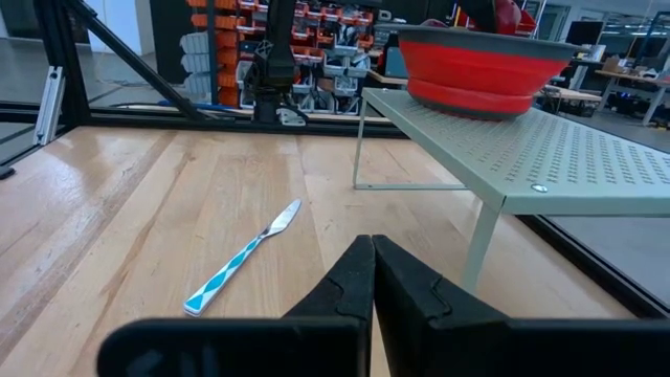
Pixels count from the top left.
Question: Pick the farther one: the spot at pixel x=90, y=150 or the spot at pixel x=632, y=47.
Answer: The spot at pixel x=632, y=47.

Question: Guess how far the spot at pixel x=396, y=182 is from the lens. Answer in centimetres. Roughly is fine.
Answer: 56 cm.

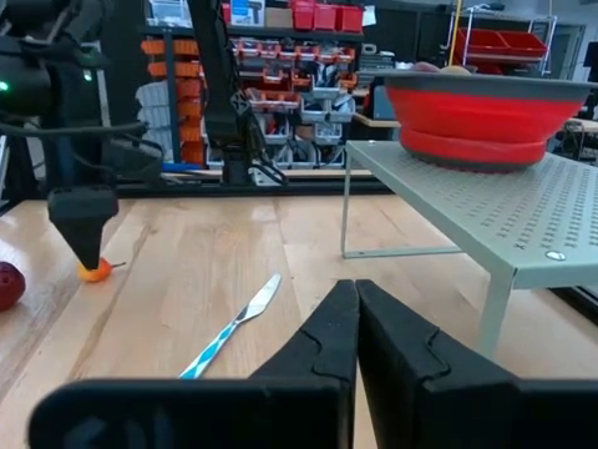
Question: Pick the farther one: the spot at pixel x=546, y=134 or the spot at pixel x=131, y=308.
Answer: The spot at pixel x=131, y=308.

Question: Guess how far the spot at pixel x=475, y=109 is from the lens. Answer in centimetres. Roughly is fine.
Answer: 32 cm.

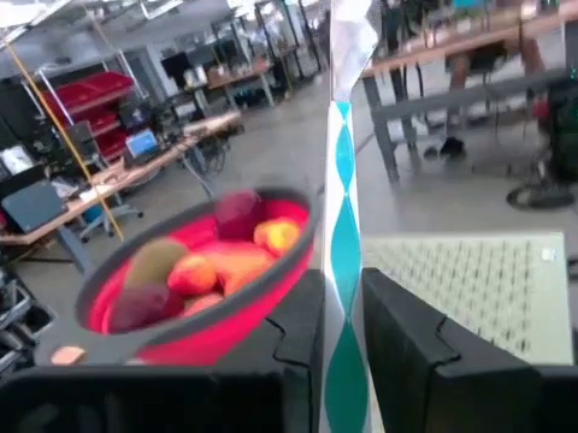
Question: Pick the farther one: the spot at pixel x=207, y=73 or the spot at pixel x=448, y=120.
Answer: The spot at pixel x=207, y=73.

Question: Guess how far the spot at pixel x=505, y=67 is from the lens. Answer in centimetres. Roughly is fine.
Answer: 248 cm.

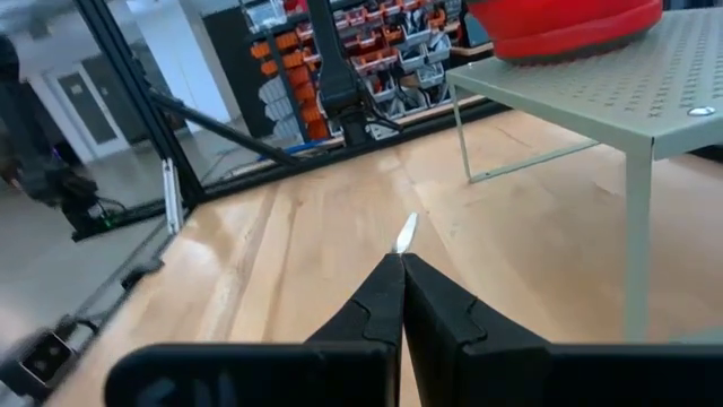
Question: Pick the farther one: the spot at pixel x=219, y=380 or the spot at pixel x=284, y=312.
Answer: The spot at pixel x=284, y=312.

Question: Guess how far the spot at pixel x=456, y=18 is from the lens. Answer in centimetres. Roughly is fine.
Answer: 238 cm.

